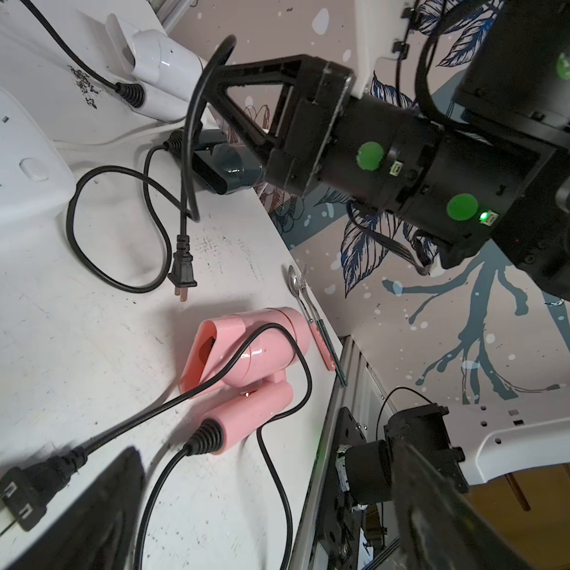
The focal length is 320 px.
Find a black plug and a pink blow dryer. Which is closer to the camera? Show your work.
Black plug: pixel (28, 488), depth ~ 15.7 cm
Pink blow dryer: pixel (256, 375), depth ~ 30.2 cm
Depths: 15.7 < 30.2
Closer: black plug
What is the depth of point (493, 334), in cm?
59.3
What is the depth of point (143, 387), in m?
0.253
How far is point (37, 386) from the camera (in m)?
0.195
